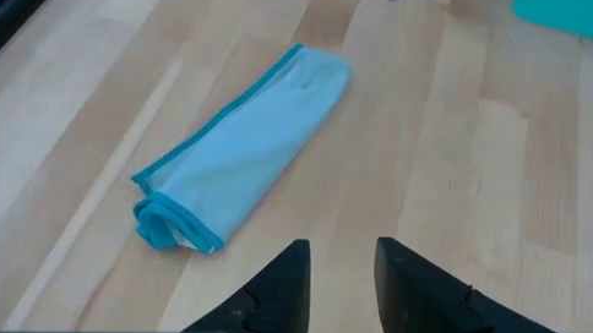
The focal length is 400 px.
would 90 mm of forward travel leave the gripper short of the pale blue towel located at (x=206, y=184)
yes
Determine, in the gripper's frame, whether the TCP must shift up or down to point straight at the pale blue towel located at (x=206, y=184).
down
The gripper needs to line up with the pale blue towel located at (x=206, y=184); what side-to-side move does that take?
3.4 in left
